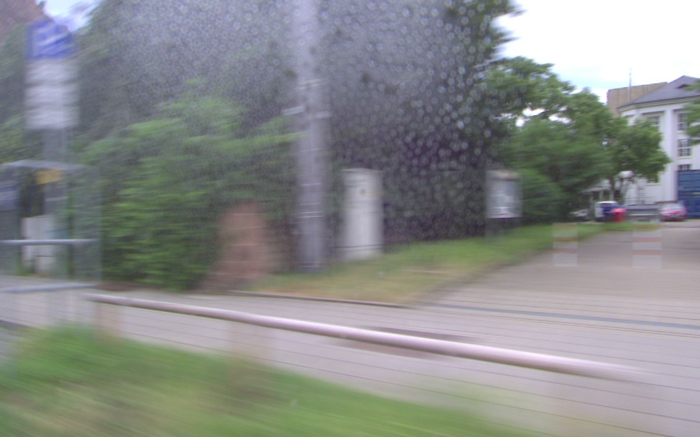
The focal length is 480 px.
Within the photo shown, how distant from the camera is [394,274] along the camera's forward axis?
29.5ft

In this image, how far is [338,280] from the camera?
27.4 ft

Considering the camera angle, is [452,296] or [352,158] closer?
[452,296]

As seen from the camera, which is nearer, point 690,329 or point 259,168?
point 690,329

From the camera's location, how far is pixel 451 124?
14.6m

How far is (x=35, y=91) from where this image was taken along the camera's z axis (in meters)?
5.55

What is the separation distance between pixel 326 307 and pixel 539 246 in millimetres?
9381

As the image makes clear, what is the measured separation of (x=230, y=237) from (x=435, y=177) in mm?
7218

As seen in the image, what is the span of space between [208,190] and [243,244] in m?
1.12

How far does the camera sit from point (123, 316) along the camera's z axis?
23.0 ft

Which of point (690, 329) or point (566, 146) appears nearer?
point (690, 329)

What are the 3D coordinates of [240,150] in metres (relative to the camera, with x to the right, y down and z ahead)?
(-2.09, -1.25, 9.26)

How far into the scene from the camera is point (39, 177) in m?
11.8

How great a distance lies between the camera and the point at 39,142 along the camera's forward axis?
11.8 meters

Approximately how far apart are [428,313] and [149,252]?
6036 mm

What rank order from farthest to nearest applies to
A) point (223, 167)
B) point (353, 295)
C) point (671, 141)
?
point (671, 141) → point (223, 167) → point (353, 295)

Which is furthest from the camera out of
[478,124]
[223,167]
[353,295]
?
[478,124]

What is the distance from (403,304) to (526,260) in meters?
6.29

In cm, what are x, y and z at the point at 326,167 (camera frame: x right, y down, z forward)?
(-49, -102, 1012)

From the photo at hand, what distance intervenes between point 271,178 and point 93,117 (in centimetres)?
588

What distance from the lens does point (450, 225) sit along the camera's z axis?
1619 centimetres

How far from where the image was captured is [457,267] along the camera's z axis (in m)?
9.10

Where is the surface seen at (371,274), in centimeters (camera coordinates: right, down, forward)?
(39, 98, 867)
